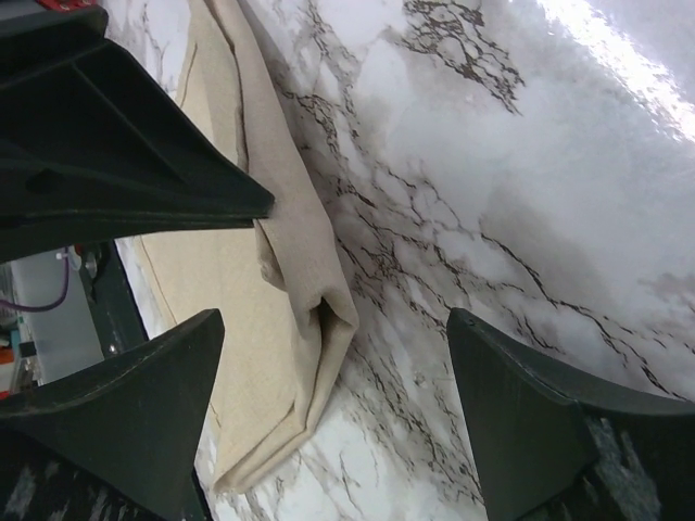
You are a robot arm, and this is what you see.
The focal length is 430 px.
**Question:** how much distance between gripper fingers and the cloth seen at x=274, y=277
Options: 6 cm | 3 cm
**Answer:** 3 cm

